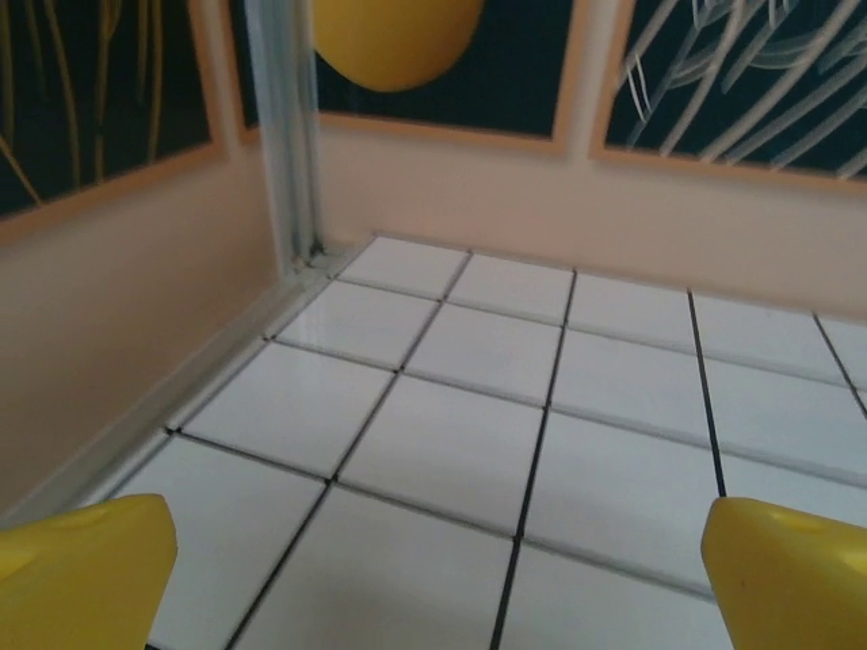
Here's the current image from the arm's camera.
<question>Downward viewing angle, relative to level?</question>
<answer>Approx. 33 degrees</answer>
